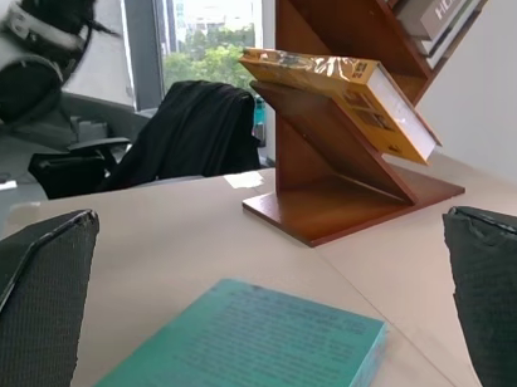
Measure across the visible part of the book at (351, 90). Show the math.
True span ≈ 19.9 cm
Opposite edges: (281, 50), (435, 138)
Apparent span = √((435 - 281)² + (138 - 50)²) = 177 px
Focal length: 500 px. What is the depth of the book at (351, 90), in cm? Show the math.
Distance = focal length · true span / apparent span = 500 · 19.9 / 177 = 56.2 cm
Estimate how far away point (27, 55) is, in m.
0.429
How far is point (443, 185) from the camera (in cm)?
72.4
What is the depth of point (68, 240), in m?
0.088
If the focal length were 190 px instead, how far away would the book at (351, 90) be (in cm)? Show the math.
Distance = focal length · true span / apparent span = 190 · 19.9 / 177 = 21.4 cm
